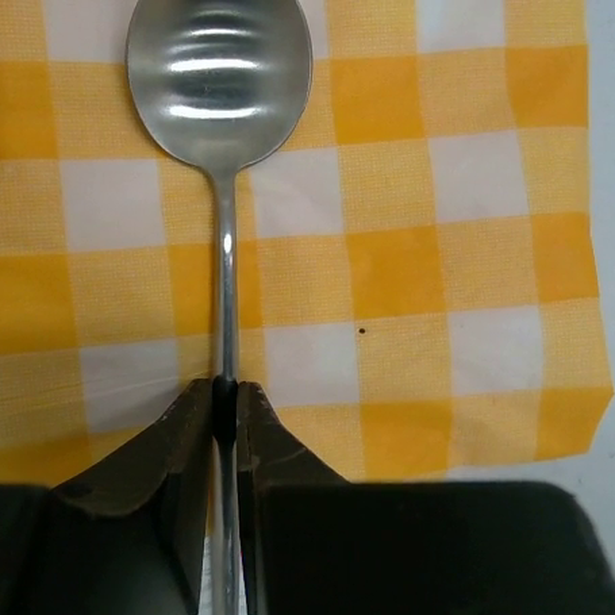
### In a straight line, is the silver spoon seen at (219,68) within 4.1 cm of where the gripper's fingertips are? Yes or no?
No

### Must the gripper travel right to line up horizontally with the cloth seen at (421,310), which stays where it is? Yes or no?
Yes

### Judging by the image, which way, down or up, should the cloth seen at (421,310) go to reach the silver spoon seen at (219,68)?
Up

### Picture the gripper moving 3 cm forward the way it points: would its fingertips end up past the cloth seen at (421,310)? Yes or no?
Yes

